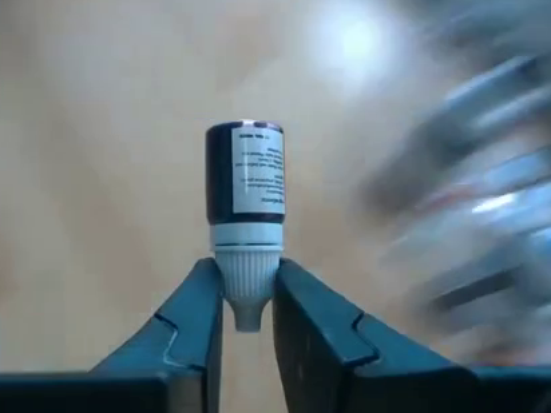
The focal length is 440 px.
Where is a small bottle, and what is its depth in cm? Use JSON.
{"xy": [246, 210], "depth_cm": 9.3}
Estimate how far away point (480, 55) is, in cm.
35.3
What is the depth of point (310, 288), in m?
0.087
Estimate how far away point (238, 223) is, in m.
0.094
